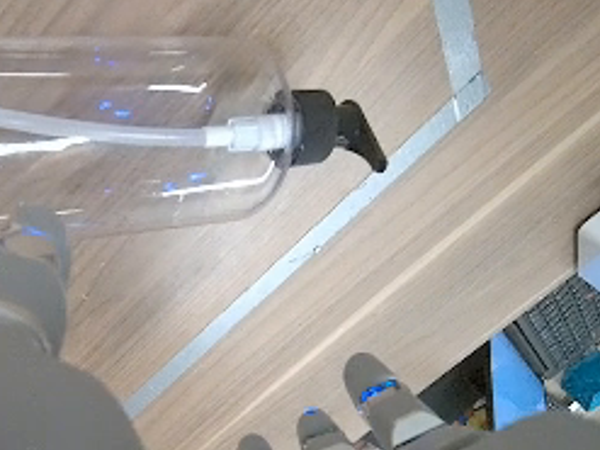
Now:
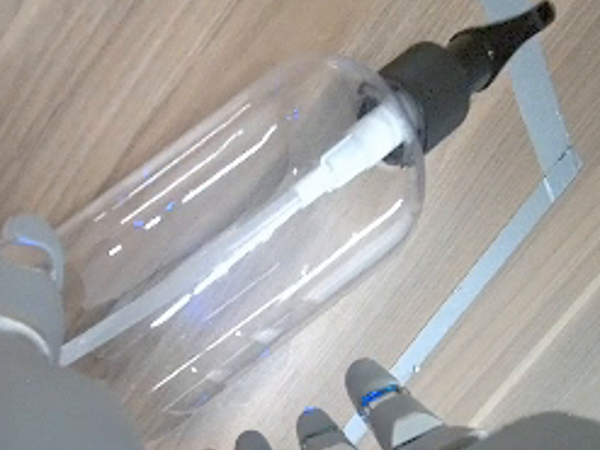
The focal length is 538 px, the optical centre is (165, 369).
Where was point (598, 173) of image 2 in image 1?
[505, 103]
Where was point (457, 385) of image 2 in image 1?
[354, 272]
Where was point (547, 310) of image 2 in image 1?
[443, 220]
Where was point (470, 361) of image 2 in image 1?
[367, 252]
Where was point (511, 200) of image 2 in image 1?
[420, 112]
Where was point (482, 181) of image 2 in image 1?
[395, 88]
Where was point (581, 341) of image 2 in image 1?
[471, 256]
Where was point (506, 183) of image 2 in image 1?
[417, 95]
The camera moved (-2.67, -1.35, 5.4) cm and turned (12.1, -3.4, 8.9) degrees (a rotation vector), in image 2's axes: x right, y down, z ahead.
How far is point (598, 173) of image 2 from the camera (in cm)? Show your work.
In image 1: (505, 103)
Lens distortion: small, but non-square pixels can throw off triangulation
Estimated depth ≈ 29.4 cm
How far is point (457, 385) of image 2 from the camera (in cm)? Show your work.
In image 1: (354, 272)
Lens distortion: small, but non-square pixels can throw off triangulation
Estimated depth ≈ 33.0 cm
